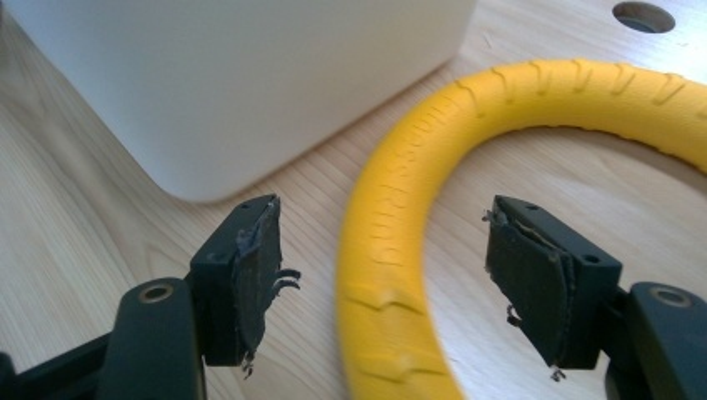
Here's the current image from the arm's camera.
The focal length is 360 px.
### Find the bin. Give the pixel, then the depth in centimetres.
x=225, y=82, 15.0 centimetres

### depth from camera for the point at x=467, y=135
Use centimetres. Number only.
19.8

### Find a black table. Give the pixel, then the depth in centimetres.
Not in this picture

